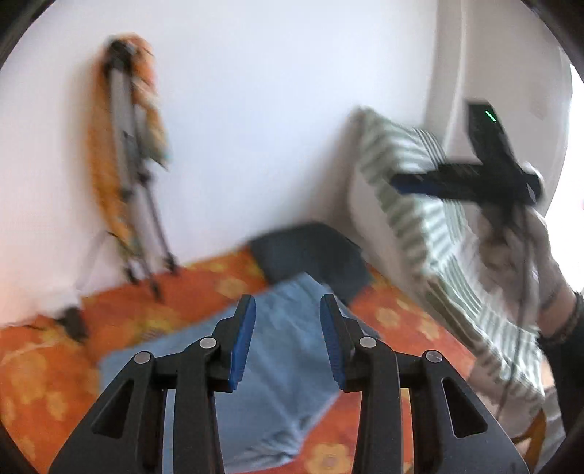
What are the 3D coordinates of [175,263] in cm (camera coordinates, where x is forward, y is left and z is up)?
(49.3, 27.4, -5.2)

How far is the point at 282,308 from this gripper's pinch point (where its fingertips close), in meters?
0.306

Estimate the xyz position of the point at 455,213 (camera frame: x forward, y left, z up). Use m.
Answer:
(0.787, -0.743, 0.128)

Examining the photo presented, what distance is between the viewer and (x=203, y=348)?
71 mm

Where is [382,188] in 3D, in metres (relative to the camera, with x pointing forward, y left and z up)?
(0.597, -0.273, 0.156)

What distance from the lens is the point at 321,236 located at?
2.071 ft

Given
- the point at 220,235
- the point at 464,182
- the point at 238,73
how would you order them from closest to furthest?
the point at 464,182
the point at 238,73
the point at 220,235

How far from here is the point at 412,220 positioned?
0.551 meters

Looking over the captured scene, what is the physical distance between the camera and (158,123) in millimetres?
266

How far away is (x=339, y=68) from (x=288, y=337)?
655mm

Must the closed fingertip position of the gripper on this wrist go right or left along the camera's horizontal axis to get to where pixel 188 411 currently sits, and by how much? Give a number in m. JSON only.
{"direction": "left", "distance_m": 0.027}

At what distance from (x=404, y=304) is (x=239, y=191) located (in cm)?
51.5

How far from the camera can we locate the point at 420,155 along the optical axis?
2.182ft

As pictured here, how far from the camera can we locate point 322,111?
0.514m

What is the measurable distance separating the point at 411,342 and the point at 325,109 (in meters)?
0.620

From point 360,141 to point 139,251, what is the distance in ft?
2.178

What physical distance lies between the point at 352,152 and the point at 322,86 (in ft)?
0.844

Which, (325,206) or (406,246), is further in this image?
(325,206)

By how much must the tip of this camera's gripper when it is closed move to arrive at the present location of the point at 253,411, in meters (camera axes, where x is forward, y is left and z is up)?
(0.140, 0.053, -0.226)

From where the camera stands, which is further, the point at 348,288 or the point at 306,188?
the point at 306,188

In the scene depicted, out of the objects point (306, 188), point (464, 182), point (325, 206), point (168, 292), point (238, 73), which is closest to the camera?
point (464, 182)

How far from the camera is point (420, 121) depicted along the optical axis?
0.797 meters

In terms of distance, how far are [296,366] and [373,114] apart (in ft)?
2.232

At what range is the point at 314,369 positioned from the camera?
336mm

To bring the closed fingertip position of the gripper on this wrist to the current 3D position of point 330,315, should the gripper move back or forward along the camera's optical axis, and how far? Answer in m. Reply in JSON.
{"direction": "back", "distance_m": 0.033}

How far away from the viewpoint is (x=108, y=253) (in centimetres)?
38.5
